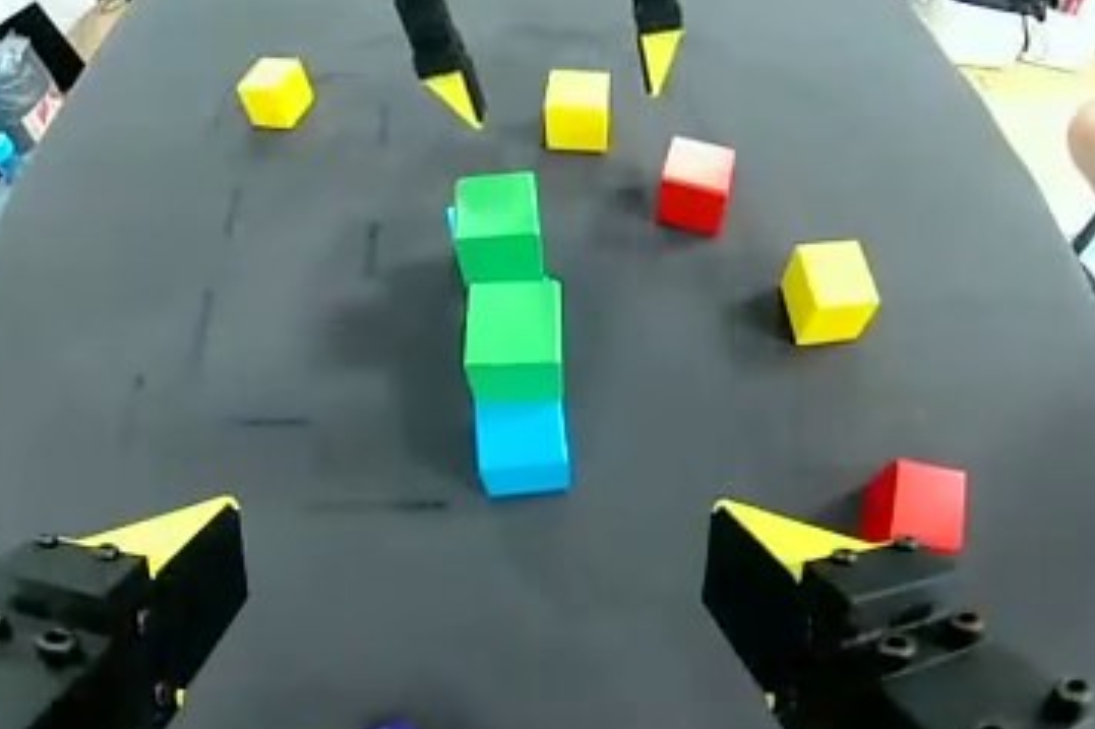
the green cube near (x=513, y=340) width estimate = 2.9 cm
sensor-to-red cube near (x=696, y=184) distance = 26.0 cm
